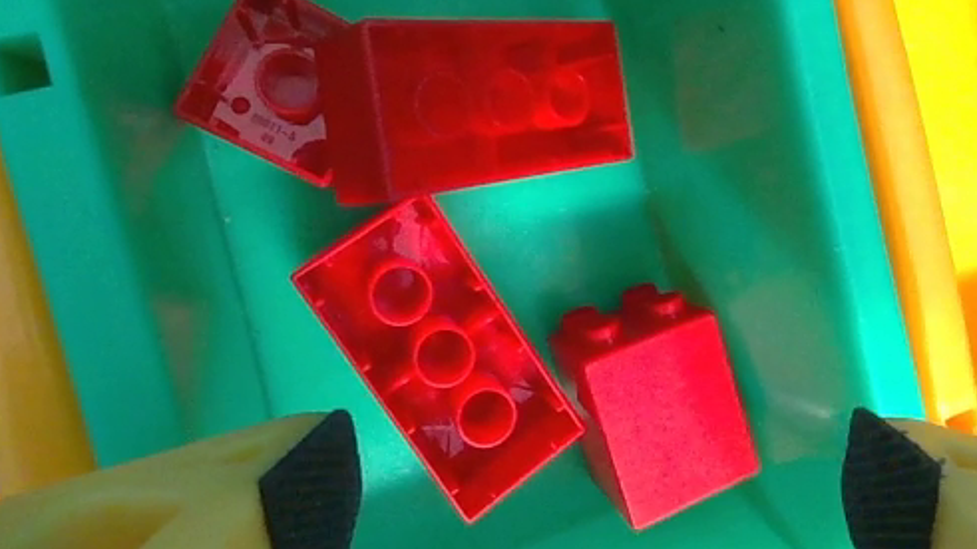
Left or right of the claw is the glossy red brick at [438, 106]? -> left
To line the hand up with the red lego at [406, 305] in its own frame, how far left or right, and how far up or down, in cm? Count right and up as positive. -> [-4.0, -2.4]
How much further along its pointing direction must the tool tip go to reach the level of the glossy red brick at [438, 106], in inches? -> 2.5
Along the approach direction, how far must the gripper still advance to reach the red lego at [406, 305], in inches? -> 2.4
